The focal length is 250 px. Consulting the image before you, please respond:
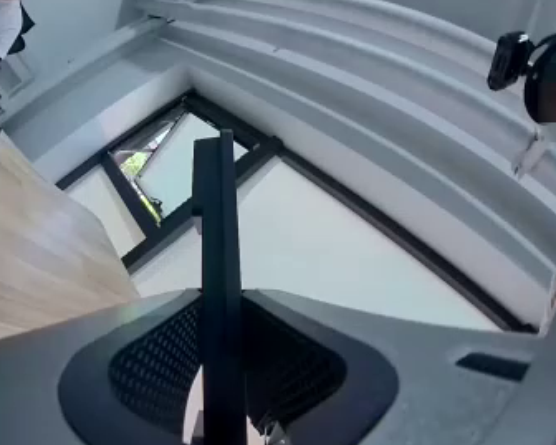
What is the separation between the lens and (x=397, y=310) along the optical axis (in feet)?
3.56

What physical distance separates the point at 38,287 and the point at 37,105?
2211mm

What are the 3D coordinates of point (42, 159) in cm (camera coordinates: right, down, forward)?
(-148.7, -34.3, 112.4)

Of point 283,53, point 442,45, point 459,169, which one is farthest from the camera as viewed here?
point 283,53

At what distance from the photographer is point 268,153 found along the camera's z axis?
4.476 ft

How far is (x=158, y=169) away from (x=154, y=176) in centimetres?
5.8

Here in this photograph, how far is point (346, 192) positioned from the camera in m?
1.29

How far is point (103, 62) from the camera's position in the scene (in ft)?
5.09

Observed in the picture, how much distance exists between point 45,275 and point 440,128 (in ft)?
4.50

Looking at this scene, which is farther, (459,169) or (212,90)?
(212,90)

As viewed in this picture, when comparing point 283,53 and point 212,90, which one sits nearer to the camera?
point 283,53

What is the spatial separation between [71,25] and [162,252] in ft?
7.22

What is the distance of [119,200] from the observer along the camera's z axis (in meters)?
1.33

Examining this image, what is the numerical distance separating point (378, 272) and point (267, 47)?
1295 millimetres

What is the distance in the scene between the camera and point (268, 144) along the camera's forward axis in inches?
54.39

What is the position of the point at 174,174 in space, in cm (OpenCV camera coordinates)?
(-73.7, -33.3, 166.5)

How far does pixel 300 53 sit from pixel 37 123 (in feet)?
6.65

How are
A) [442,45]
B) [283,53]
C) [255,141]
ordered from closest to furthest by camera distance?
[442,45] < [283,53] < [255,141]

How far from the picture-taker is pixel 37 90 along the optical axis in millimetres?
1178

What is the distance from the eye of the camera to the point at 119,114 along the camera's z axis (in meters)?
1.36

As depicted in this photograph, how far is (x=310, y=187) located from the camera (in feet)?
4.43

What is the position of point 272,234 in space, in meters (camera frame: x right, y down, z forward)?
(-0.027, 0.058, 1.254)
